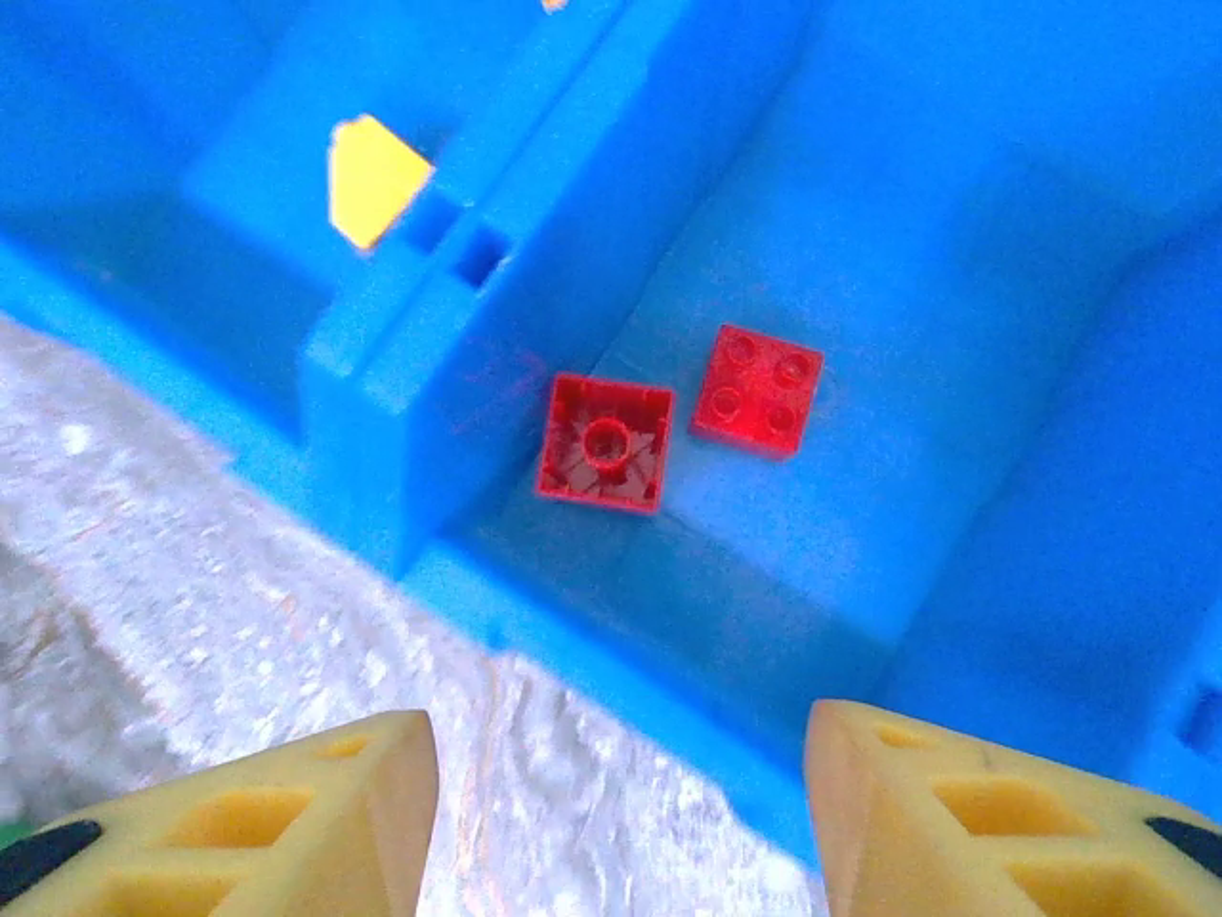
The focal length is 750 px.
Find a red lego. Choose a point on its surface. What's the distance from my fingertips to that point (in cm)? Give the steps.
Where the fingertips would meet: at (622, 741), depth ~ 9.3 cm
Red lego: at (760, 377), depth ~ 21.8 cm
Forward = object depth - fingertip depth = 21.8 - 9.3 = 12.5 cm
Right of the fingertips ~ 4.2 cm
Down from the fingertips ~ -5.9 cm
Distance = sqrt(forward**2 + right**2 + down**2) = sqrt(12.5**2 + 4.2**2 + (-5.9)**2) = 14.4 cm
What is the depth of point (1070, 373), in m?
0.230
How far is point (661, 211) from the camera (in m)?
0.206
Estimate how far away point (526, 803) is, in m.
0.225
